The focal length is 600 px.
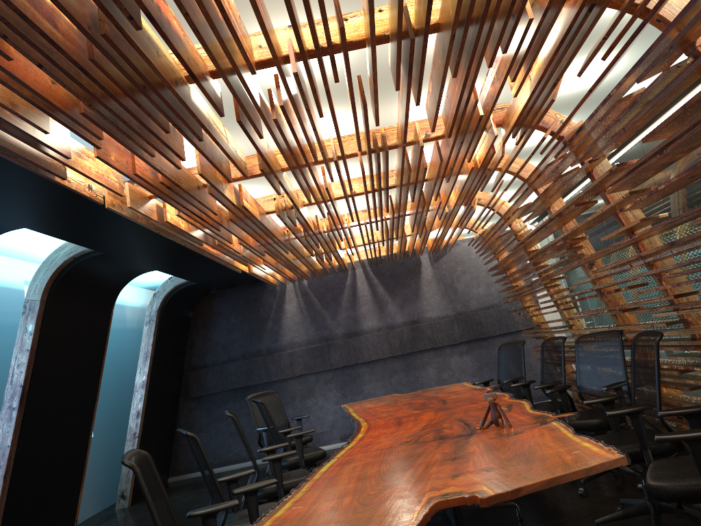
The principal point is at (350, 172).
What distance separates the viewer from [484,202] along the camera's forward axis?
8.01 metres

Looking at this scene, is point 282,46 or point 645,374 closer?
point 282,46

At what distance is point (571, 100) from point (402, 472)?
442cm

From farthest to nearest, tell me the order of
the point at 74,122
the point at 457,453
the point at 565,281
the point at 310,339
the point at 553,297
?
the point at 310,339 > the point at 565,281 > the point at 553,297 > the point at 457,453 > the point at 74,122

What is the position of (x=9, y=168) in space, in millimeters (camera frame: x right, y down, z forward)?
(-2208, -31, 3885)

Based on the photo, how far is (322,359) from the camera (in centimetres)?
1073

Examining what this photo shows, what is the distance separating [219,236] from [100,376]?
3.06m

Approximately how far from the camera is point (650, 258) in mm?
4308

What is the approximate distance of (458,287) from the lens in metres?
11.0

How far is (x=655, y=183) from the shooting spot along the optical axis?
20.6ft

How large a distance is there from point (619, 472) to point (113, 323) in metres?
9.00

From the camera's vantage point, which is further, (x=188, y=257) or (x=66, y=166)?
(x=188, y=257)

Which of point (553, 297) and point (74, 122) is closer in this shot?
point (74, 122)

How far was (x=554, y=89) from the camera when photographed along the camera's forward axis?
4.05 metres

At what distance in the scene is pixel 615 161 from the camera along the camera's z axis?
7109mm

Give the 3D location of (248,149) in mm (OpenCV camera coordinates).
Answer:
(-1004, -228, 5888)

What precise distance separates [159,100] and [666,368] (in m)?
4.46

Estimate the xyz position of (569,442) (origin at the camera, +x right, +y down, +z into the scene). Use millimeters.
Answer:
(1166, 1434, 3191)

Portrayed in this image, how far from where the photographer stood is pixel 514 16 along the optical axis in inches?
121

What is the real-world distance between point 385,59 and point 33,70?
101 inches

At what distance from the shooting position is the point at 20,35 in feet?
7.69

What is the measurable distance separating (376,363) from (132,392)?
4.42m

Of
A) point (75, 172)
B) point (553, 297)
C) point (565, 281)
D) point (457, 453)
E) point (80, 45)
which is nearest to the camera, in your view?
point (80, 45)
